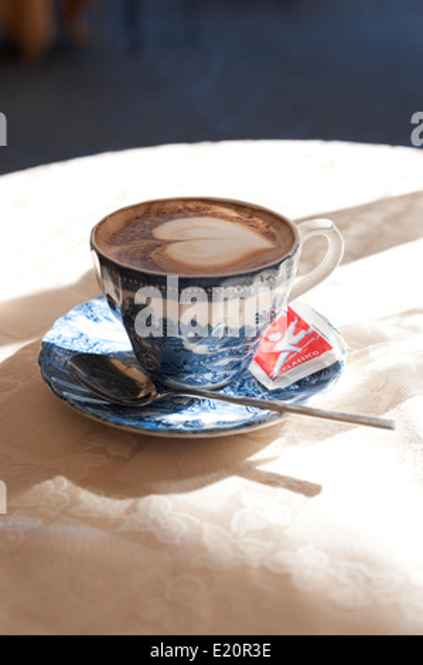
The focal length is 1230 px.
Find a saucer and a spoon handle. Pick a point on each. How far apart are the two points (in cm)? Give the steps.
Saucer: pixel (169, 409), depth ≈ 52.1 cm
Spoon handle: pixel (292, 408), depth ≈ 49.9 cm
Gap across the image ≈ 5.1 cm
Depth gap = 52.1 - 49.9 = 2.2 cm
Distance = √(gap across the image² + depth gap²) = √(5.1² + 2.2²) = 5.6 cm
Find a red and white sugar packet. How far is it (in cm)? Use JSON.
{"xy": [296, 348], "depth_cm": 56.1}
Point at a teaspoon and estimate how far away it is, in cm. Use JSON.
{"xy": [145, 391], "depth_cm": 52.5}
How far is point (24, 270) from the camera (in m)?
0.662
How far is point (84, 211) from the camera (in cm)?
73.9
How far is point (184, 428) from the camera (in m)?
0.497
